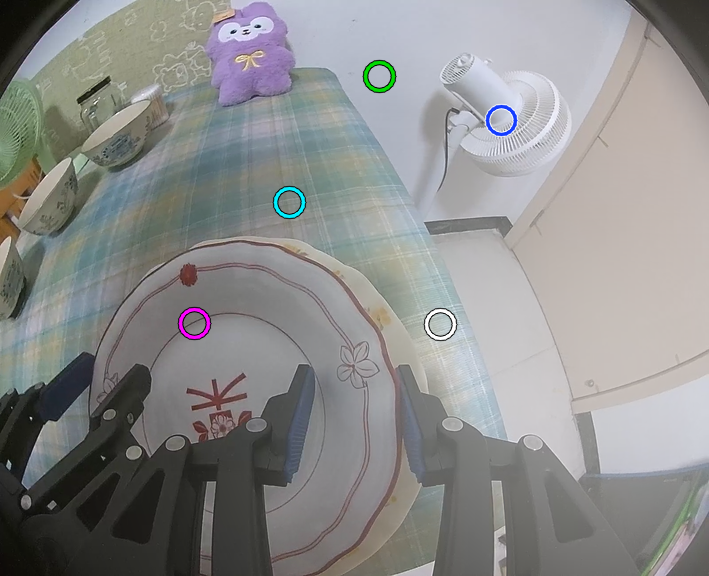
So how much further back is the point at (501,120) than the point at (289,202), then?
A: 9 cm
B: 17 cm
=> B: 17 cm
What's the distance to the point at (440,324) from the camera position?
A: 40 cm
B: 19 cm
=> B: 19 cm
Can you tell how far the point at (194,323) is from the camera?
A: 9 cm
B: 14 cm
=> B: 14 cm
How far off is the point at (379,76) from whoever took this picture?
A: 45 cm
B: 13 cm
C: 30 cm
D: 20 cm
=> A: 45 cm
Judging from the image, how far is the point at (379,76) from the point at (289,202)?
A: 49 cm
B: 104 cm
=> A: 49 cm
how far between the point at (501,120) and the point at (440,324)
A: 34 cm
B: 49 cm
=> B: 49 cm
